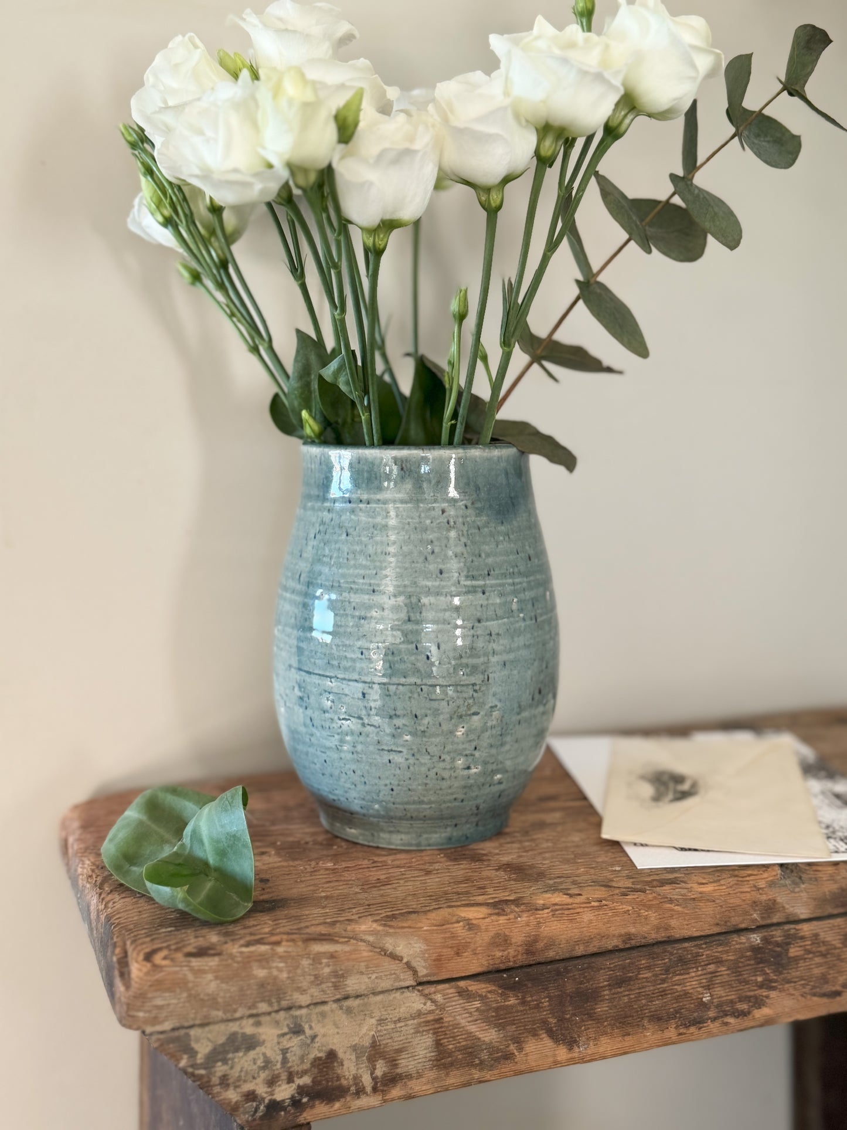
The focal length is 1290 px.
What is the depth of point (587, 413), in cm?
80.6
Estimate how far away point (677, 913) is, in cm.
60.5
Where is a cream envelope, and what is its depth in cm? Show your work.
Location: (711, 797)
Endpoints: (608, 783), (813, 808)
Size in pixels = √((813 − 608)² + (808 − 783)²) = 207 px
True size ≈ 11.4 cm
Distance = focal length × true size ÷ size in pixels = 1290 × 11.4 ÷ 207 = 71.0 cm
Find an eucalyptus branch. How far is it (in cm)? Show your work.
Location: (626, 245)
Endpoints: (497, 410), (782, 85)
Size in pixels = √((782 − 497)² + (410 − 85)²) = 432 px
True size ≈ 23.1 cm
Distance = focal length × true size ÷ size in pixels = 1290 × 23.1 ÷ 432 = 69.0 cm
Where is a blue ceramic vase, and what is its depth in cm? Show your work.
Location: (415, 641)
Endpoints: (412, 844), (415, 448)
Size in pixels = √((415 − 412)² + (844 − 448)²) = 396 px
True size ≈ 18.8 cm
Distance = focal length × true size ÷ size in pixels = 1290 × 18.8 ÷ 396 = 61.2 cm
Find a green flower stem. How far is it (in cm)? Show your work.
Location: (540, 275)
Endpoints: (479, 440), (605, 135)
Size in pixels = √((605 − 479)² + (440 − 135)²) = 330 px
True size ≈ 15.4 cm
Distance = focal length × true size ÷ size in pixels = 1290 × 15.4 ÷ 330 = 60.2 cm
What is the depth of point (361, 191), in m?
0.55
